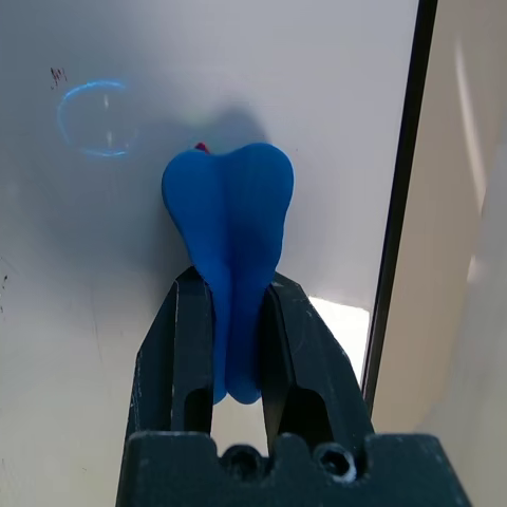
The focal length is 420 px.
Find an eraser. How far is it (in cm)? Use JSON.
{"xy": [229, 210], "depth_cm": 10.9}
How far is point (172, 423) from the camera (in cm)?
7.3
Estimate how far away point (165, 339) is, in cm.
9.3
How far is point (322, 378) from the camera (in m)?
0.083
